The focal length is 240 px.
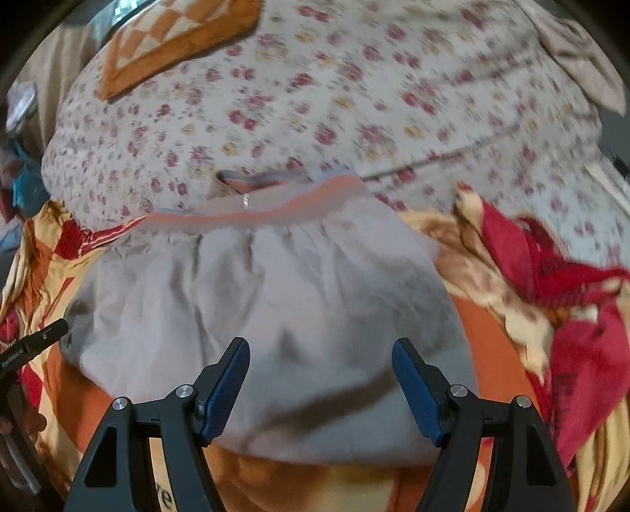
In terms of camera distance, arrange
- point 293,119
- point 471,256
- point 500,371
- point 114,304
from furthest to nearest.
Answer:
point 293,119 → point 471,256 → point 114,304 → point 500,371

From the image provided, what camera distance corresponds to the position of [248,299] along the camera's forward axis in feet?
0.626

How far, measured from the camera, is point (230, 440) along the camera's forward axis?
124 mm

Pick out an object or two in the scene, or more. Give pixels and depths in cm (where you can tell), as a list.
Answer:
- orange-bordered checked cushion [173, 35]
- gathered waistband [275, 207]: 28.1 cm
- grey garment [252, 299]: 19.1 cm

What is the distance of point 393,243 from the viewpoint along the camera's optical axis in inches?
8.18

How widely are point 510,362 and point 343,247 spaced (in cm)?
18.9

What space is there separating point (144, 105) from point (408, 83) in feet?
1.531

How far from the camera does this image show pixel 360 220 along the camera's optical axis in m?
0.228

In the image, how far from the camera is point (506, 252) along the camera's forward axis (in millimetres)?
215

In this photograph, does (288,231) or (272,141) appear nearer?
(288,231)

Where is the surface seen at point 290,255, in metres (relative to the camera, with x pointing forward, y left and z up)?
(0.210, 0.023, 0.020)

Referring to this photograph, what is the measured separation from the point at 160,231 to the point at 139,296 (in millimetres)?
117

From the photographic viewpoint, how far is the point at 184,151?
314 mm

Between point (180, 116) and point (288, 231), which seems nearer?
point (288, 231)

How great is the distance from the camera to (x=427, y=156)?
27.0 centimetres

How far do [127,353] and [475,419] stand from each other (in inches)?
10.13

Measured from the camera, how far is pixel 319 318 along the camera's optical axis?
6.66 inches

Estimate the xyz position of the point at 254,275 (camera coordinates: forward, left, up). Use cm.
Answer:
(20.7, 5.5, 0.3)
